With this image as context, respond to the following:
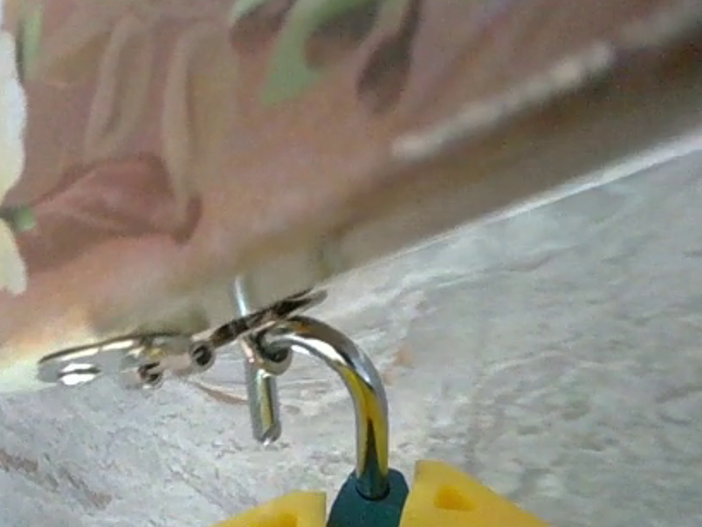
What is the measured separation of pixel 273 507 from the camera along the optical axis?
0.272 ft

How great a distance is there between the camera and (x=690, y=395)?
10.7 cm

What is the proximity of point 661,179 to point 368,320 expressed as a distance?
0.221 ft

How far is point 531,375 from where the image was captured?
125mm

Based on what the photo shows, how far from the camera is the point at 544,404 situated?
124mm

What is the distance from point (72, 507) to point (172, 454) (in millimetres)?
80

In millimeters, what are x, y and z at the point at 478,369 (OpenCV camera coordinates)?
(25, 21, 132)

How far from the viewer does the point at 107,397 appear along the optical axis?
22.5 cm

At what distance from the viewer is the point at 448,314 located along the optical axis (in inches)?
5.28

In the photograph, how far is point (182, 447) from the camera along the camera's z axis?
201 millimetres

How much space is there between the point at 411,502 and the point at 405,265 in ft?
0.21

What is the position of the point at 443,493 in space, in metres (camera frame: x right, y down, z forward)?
(0.012, 0.030, 0.088)

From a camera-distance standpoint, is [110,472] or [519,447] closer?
[519,447]

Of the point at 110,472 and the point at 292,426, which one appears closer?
the point at 292,426

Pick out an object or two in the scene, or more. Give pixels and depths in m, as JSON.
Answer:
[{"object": "small teal padlock", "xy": [359, 526], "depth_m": 0.078}]

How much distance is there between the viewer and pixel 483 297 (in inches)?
5.07

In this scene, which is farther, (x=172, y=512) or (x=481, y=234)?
(x=172, y=512)

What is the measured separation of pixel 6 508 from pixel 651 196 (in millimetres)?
304
